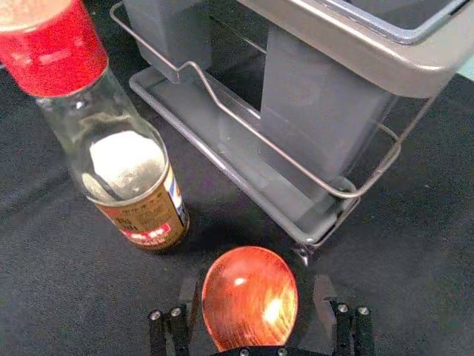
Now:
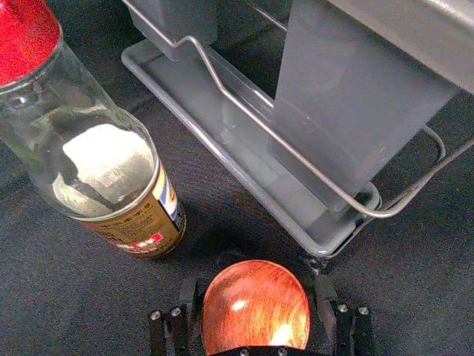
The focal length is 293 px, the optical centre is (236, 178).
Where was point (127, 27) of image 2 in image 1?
[133, 57]
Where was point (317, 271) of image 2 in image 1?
[305, 258]
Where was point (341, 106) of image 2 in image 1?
[309, 109]
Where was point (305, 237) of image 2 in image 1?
[294, 229]
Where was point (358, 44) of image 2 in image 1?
[314, 61]
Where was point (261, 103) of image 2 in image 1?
[252, 117]
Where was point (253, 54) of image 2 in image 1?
[244, 77]
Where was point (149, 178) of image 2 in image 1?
[161, 172]
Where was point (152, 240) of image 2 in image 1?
[162, 231]
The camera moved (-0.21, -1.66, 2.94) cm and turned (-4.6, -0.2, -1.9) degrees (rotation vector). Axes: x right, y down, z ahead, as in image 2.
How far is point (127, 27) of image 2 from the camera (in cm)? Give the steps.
In image 1: (133, 57)
Lens distortion: small
With the camera's turn undone = (133, 57) rotated by (4.6, 0.2, 1.9) degrees = (135, 25)
Shift in x = 135 - 127 = 8 px, too small to triangulate
Depth ≈ 28.2 cm
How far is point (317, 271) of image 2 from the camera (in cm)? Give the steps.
In image 1: (305, 258)
Lens distortion: small
With the camera's turn undone = (305, 258) rotated by (4.6, 0.2, 1.9) degrees = (303, 235)
Shift in y = 235 - 271 = -36 px
Pixels from centre = 235 - 178 = 57 px
Depth = (focal length × move down - pixels from centre × move ahead) / shift = (293 × (-1.66) - 57 × 2.94) / (-36) = (-486.38 - 167.58) / (-36) = -653.96 / (-36) = 18.2 cm
